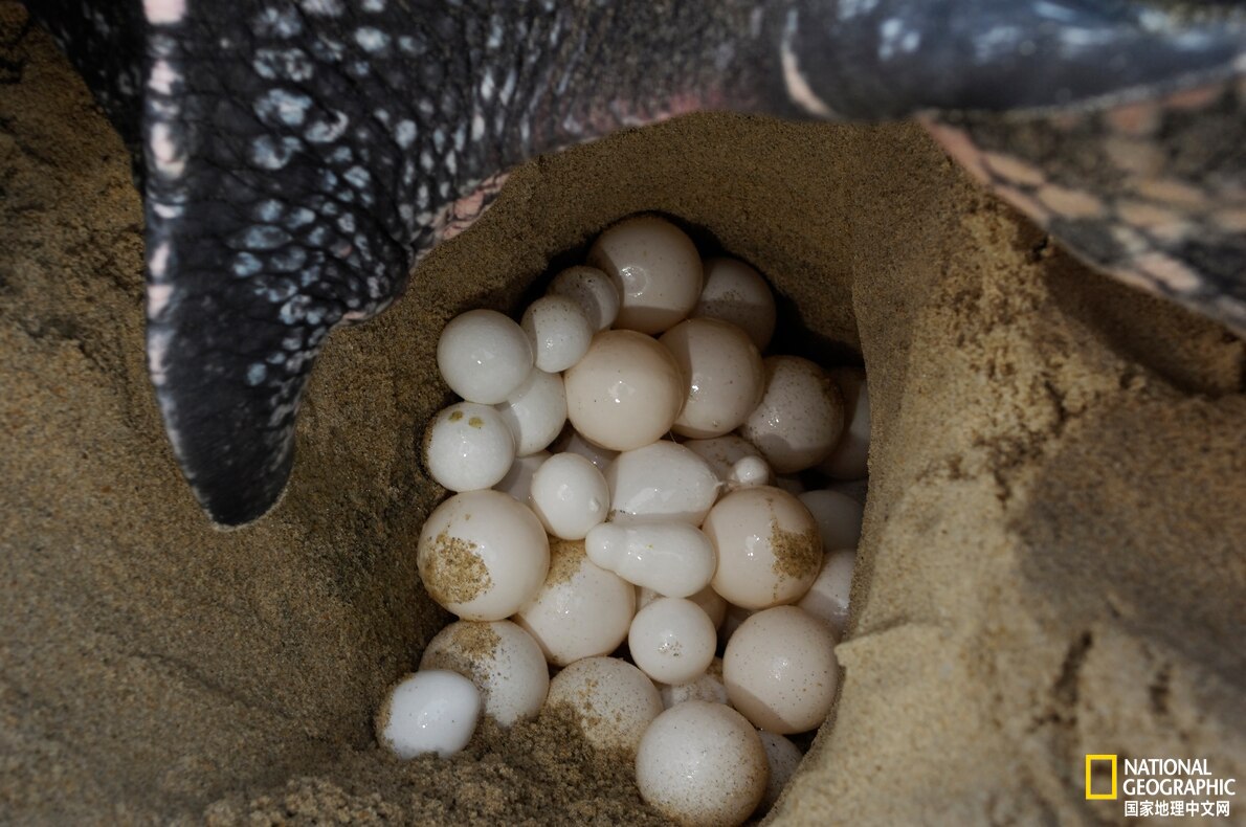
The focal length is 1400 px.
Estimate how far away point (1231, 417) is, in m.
0.431
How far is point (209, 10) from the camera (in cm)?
44.1
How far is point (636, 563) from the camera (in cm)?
56.6
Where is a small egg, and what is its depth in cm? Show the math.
Location: (483, 555)
Endpoints: (417, 551), (549, 559)
Apparent size = √((549 - 417)² + (559 - 551)²) = 132 px
Actual size ≈ 5.3 cm
Depth = focal length × actual size / apparent size = 1400 × 5.3 / 132 = 56.2 cm
